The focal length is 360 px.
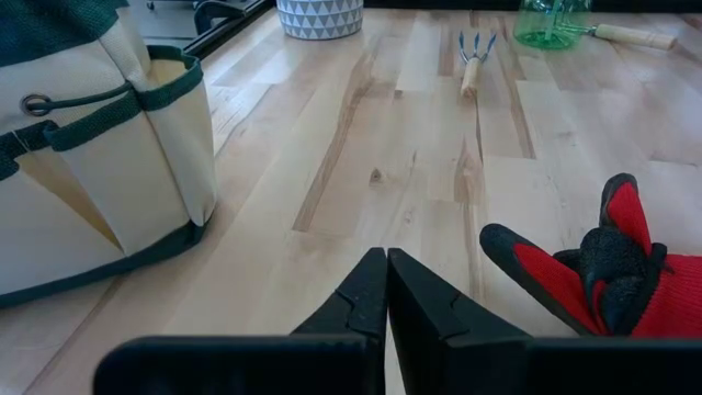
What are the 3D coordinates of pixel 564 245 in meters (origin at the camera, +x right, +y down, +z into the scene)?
(0.125, 0.026, 0.209)

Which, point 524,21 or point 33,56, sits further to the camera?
point 524,21

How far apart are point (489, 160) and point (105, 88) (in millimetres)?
241

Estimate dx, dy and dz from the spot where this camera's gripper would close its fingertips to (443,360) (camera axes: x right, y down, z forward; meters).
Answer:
(0.005, 0.007, -0.051)

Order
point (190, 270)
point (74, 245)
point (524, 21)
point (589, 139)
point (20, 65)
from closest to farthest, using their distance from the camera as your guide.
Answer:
point (20, 65) → point (74, 245) → point (190, 270) → point (589, 139) → point (524, 21)

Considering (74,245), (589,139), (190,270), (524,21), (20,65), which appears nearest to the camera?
(20,65)

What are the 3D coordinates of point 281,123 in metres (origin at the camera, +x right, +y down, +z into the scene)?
(-0.064, -0.068, 0.312)

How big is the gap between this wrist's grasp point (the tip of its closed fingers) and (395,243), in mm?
107

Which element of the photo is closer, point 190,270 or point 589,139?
point 190,270

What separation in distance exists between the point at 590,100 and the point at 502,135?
108 millimetres

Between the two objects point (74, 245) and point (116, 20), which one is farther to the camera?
point (74, 245)

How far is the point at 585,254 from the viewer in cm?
16.0

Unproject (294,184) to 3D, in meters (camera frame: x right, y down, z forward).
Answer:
(-0.043, -0.011, 0.255)

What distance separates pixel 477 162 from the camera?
26.6 centimetres

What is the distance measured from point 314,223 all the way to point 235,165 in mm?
90

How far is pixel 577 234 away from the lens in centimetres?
21.5

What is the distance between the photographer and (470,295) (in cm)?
18.9

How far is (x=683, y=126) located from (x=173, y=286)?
0.398 m

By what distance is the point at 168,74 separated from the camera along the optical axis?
19.5cm

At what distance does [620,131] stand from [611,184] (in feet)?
0.483

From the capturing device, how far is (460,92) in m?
0.341

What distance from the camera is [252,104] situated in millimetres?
337

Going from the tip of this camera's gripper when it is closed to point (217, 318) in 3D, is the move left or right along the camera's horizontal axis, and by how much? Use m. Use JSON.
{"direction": "left", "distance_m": 0.081}

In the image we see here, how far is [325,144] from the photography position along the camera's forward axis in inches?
11.37

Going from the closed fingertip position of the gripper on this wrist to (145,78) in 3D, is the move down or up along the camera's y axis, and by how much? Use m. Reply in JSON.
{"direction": "up", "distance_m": 0.077}

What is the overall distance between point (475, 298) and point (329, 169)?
0.137 meters

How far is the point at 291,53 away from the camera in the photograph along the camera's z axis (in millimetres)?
419
